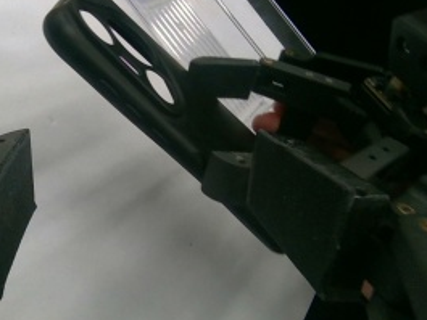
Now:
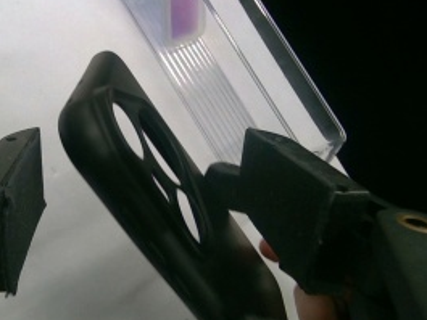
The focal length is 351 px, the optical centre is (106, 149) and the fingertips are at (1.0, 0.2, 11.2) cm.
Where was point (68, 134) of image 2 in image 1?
[50, 33]
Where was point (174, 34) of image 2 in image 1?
out of view
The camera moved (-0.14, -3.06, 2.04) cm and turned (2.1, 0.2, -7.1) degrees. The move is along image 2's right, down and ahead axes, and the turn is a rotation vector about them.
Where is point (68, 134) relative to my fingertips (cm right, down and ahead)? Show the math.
In image 1: (50, 33)
Lens distortion: small
Without the rotation = (50, 33) rotated by (-2.1, -0.2, 7.1) degrees = (63, 41)
Parallax in y = 41 - 134 = -93 px
Pixels from centre = 41 - 149 = -108 px
Depth = (focal length · move down - pixels from centre · move ahead) / parallax = (351 · (-3.06) - (-108) · 2.04) / (-93) = (-1074.06 - (-220.32)) / (-93) = -853.74 / (-93) = 9.2 cm
Right of the camera = (x - centre x) · depth / focal length = (68 - 106) · 9.2 / 351 = -1.0 cm
Down from the camera = (y - centre y) · depth / focal length = (134 - 149) · 9.2 / 351 = -0.4 cm
From the fingertips = (right, down, depth) - fingertips = (-1.0, -0.4, 9.2) - (1.0, 0.2, 11.2) = (-2.0, -0.6, -2.0) cm
Between the fingers? maybe
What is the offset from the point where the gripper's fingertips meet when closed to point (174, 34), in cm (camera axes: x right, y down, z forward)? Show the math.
In image 1: out of view, so can't triangulate
Depth by eye ≈ 34.3 cm
Right of the camera = (x - centre x) · depth / focal length = (174 - 106) · 34.3 / 351 = 6.6 cm
Down from the camera = (y - centre y) · depth / focal length = (34 - 149) · 34.3 / 351 = -11.2 cm
From the fingertips = (right, down, depth) - fingertips = (6.6, -11.2, 34.3) - (1.0, 0.2, 11.2) = (5.6, -11.4, 23.1) cm
Between the fingers? no
